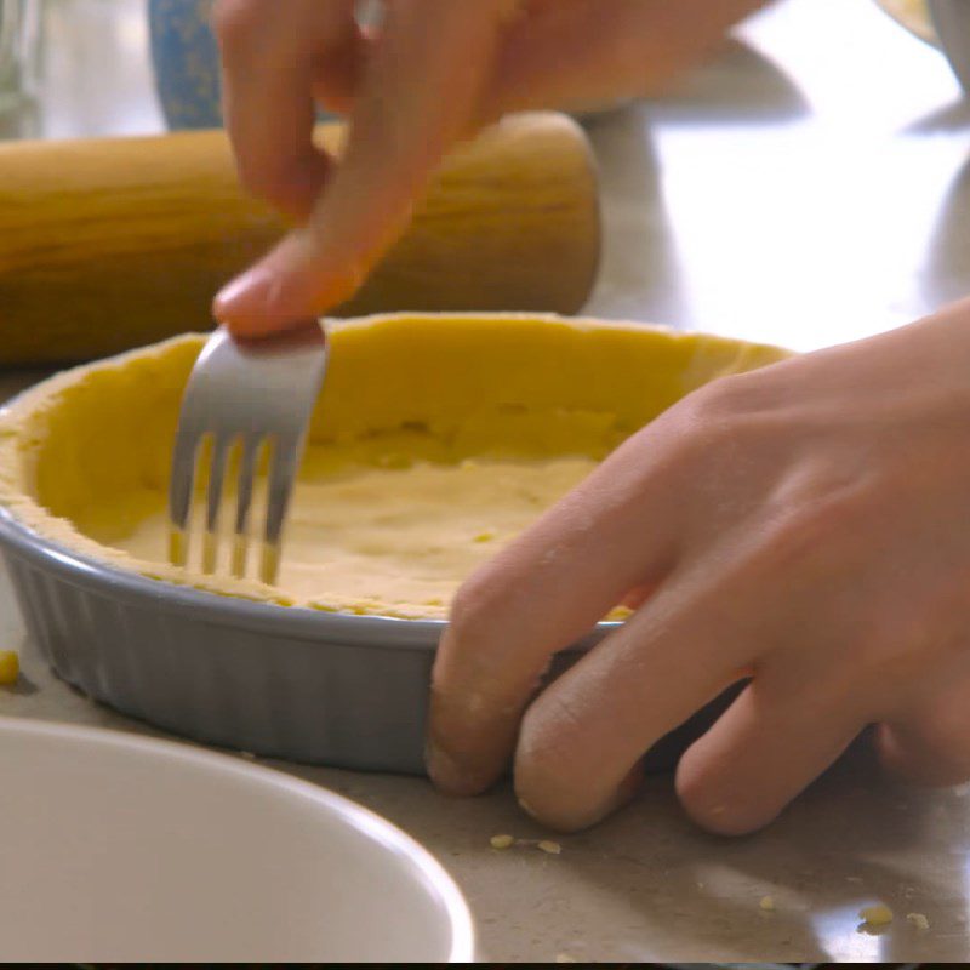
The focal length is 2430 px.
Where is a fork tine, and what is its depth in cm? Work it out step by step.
Position in the image: (278, 502)
Edge pixels: (266, 582), (287, 435)
Span in the image = sqrt((287 - 266)^2 + (582 - 435)^2) = 148 px
Physical span ≈ 2.7 cm
Distance = focal length * physical span / span in the image = 2430 * 2.7 / 148 = 44.3 cm
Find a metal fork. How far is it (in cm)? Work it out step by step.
Position in the image: (251, 423)
Edge pixels: (205, 571), (273, 338)
Span in the image = sqrt((273 - 205)^2 + (571 - 338)^2) = 243 px
Physical span ≈ 4.5 cm
Distance = focal length * physical span / span in the image = 2430 * 4.5 / 243 = 45.0 cm
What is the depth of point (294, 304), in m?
0.449
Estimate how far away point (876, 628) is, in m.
0.382
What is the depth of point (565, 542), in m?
0.391
